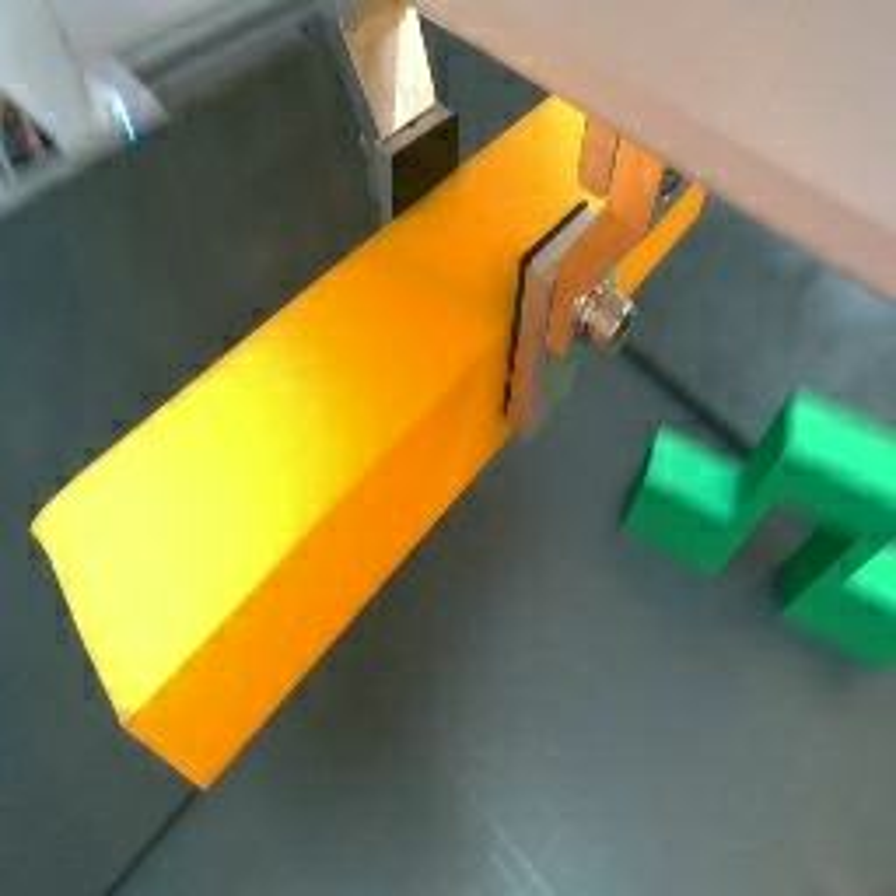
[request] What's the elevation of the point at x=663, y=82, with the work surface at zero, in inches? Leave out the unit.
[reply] 10.8
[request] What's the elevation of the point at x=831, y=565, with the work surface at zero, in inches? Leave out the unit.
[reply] 1.9
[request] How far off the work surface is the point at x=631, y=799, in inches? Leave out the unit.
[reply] 0.0
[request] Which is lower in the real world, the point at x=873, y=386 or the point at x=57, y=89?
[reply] point at x=873, y=386
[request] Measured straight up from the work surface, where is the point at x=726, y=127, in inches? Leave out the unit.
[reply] 10.8
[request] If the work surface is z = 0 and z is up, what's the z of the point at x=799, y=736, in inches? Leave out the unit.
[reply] 0.0
